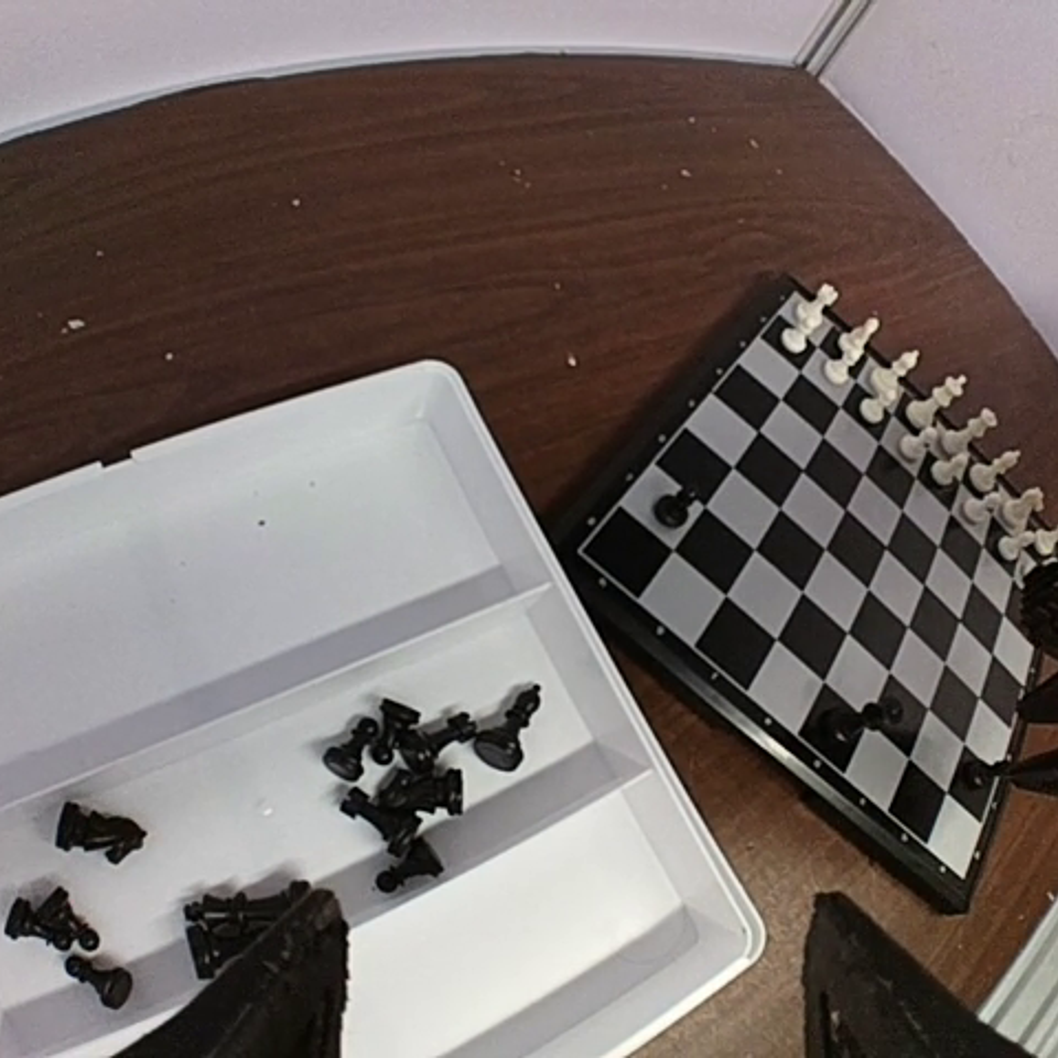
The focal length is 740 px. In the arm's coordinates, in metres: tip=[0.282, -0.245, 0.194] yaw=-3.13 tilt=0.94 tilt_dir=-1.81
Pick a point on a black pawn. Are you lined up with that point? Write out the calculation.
Black pawn: at (342, 759)
Going straight down, the gripper lands at: (414, 916)
Gap right in the picture ≈ -0.031 m
Gap up in the picture ≈ 0.053 m
Picture right, in the arm's axes = (cos(yaw), sin(yaw)) = (cos(-3.13), sin(-3.13)) = (-1.000, -0.012)
Picture up, in the arm's axes = (-sin(yaw), cos(yaw)) = (0.012, -1.000)
Move = gap right × picture right + gap up × picture up = -0.031 × (-1.000, -0.012) + 0.053 × (0.012, -1.000) = (0.032, -0.053) m
Target = tip + move = (0.282, -0.245) + (0.032, -0.053) = (0.314, -0.298) m
Length of the move = √(0.032² + (-0.053)²) = 0.062 m
Lined up (within 0.02 m)? 0.062 ≥ 0.02, so no
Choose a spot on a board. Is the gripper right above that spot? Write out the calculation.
Board: at (827, 583)
Going straight down, the gripper lands at: (414, 916)
Gap right in the picture ≈ 0.186 m
Gap up in the picture ≈ 0.156 m
Picture right, in the arm's axes = (cos(yaw), sin(yaw)) = (cos(-3.13), sin(-3.13)) = (-1.000, -0.012)
Picture up, in the arm's axes = (-sin(yaw), cos(yaw)) = (0.012, -1.000)
Move = gap right × picture right + gap up × picture up = 0.186 × (-1.000, -0.012) + 0.156 × (0.012, -1.000) = (-0.184, -0.158) m
Target = tip + move = (0.282, -0.245) + (-0.184, -0.158) = (0.098, -0.403) m
Length of the move = √((-0.184)² + (-0.158)²) = 0.243 m
Lined up (within 0.02 m)? 0.243 ≥ 0.02, so no
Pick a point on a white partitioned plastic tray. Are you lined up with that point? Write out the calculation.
White partitioned plastic tray: at (142, 638)
Going straight down, the gripper lands at: (414, 916)
Gap right in the picture ≈ -0.115 m
Gap up in the picture ≈ 0.089 m
Picture right, in the arm's axes = (cos(yaw), sin(yaw)) = (cos(-3.13), sin(-3.13)) = (-1.000, -0.012)
Picture up, in the arm's axes = (-sin(yaw), cos(yaw)) = (0.012, -1.000)
Move = gap right × picture right + gap up × picture up = -0.115 × (-1.000, -0.012) + 0.089 × (0.012, -1.000) = (0.116, -0.088) m
Target = tip + move = (0.282, -0.245) + (0.116, -0.088) = (0.398, -0.333) m
Length of the move = √(0.116² + (-0.088)²) = 0.146 m
Lined up (within 0.02 m)? 0.146 ≥ 0.02, so no
